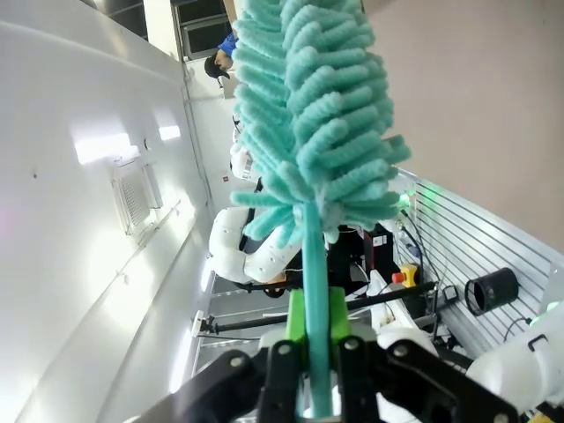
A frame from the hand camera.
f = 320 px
foreground pick, the point at (171, 363) vs the point at (168, 68): point at (171, 363)
distance camera to the point at (78, 85) (cm): 217
nearer to lens (the point at (181, 88) / the point at (441, 23)): point at (441, 23)
closer: the point at (502, 209) or the point at (358, 275): point at (502, 209)
